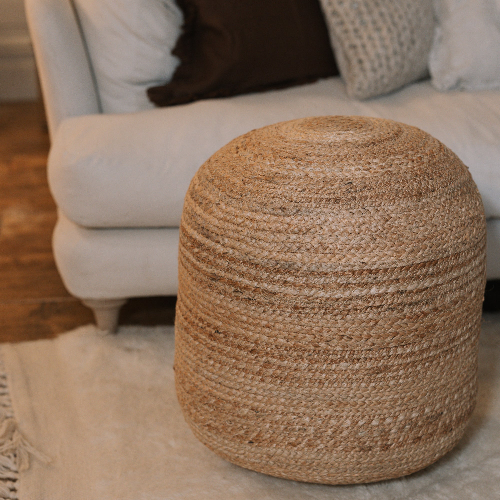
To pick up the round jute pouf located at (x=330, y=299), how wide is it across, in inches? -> approx. 16.9in
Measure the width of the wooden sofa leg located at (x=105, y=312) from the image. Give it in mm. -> approx. 73mm
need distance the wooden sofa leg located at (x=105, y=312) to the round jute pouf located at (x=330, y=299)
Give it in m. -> approx. 0.704m
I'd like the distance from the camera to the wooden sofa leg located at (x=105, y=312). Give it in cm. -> approx. 183.8cm
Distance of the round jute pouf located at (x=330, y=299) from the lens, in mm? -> approx. 1261mm
